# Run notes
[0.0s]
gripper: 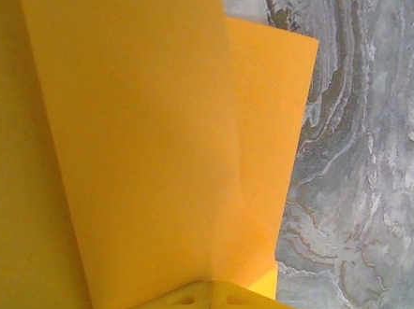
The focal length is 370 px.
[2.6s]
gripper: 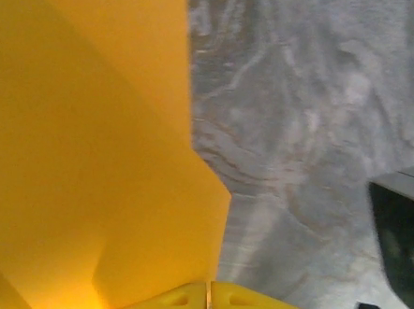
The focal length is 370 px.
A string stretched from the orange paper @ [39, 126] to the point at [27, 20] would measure 2 centimeters.
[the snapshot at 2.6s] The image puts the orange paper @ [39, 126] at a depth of 7 centimeters.
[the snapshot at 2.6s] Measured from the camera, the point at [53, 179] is 7 centimeters away.
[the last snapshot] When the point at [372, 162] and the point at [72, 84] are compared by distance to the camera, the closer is the point at [72, 84].
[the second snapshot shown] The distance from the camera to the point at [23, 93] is 7 centimeters.
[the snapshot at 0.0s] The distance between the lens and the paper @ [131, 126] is 6 centimeters.
